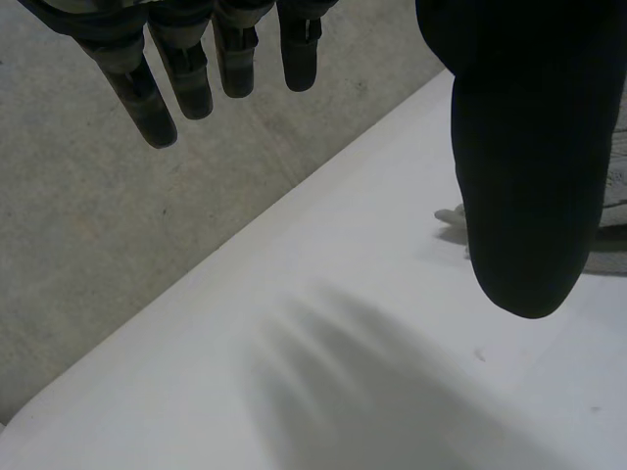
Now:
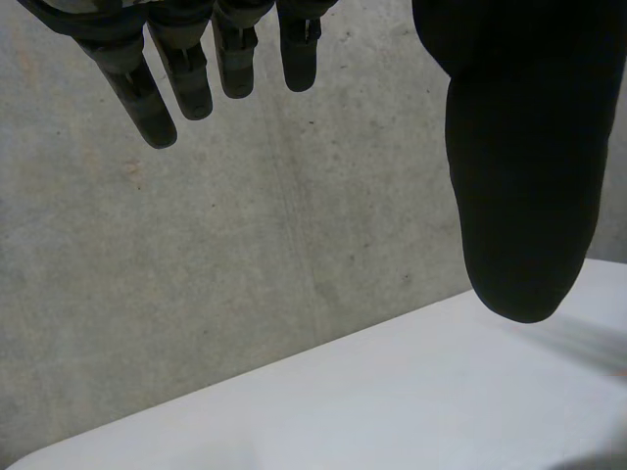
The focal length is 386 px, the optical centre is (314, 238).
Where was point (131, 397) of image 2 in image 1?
[115, 306]
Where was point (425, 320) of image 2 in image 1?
[395, 118]
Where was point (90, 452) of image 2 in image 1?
[92, 366]
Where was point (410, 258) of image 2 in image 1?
[357, 61]
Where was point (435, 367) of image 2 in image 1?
[419, 135]
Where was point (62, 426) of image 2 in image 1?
[54, 360]
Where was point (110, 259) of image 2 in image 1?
[10, 161]
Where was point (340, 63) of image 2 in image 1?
out of view
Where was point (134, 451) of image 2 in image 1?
[135, 343]
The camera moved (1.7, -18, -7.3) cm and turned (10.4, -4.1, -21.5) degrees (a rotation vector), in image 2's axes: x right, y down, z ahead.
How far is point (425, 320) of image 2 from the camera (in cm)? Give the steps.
Match in image 1: (395, 118)
Lens distortion: small
Without the rotation = (395, 118) rotated by (-10.4, 4.1, 21.5) degrees = (446, 230)
Disparity in y = 230 − 320 = -90 px
Pixels from centre = 230 − 238 = -8 px
Depth = (focal length × move down − pixels from centre × move ahead) / disparity = (386 × (-18) − (-8) × (-7.3)) / (-90) = (-6948 − 58.4) / (-90) = -7006.4 / (-90) = 77.8 cm
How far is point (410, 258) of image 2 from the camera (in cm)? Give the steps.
Match in image 1: (357, 61)
Lens distortion: small
Without the rotation = (357, 61) rotated by (-10.4, 4.1, 21.5) degrees = (428, 168)
Disparity in y = 168 − 258 = -90 px
Pixels from centre = 168 − 238 = -70 px
Depth = (focal length × move down − pixels from centre × move ahead) / disparity = (386 × (-18) − (-70) × (-7.3)) / (-90) = (-6948 − 511) / (-90) = -7459 / (-90) = 82.9 cm
